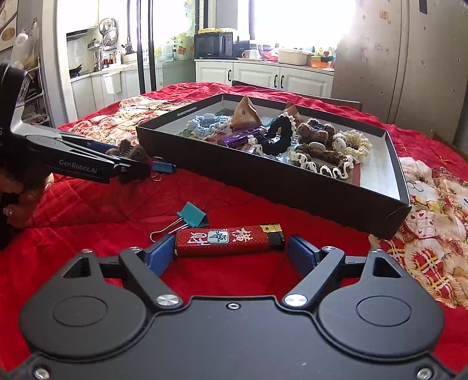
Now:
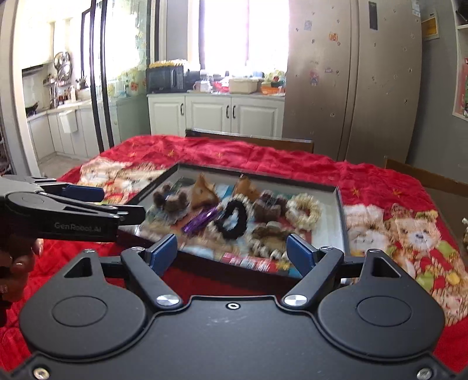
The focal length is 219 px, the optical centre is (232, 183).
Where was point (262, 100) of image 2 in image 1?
[311, 72]
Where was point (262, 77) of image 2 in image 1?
[312, 52]
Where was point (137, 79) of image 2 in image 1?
[185, 44]
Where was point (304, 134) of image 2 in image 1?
hidden
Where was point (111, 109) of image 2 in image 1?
[158, 71]
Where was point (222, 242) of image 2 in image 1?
[262, 154]
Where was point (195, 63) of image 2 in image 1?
[245, 33]
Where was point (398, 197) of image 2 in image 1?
[445, 164]
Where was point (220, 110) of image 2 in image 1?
[268, 79]
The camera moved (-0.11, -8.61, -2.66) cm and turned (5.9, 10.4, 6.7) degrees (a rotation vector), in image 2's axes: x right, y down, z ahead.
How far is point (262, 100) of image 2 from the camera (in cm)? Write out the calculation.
Match in image 1: (311, 72)
Lens distortion: too large to triangulate
Depth by eye: about 166.0 cm
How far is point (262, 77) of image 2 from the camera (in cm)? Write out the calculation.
Match in image 1: (312, 52)
Lens distortion: too large to triangulate
Depth by eye: about 183.1 cm
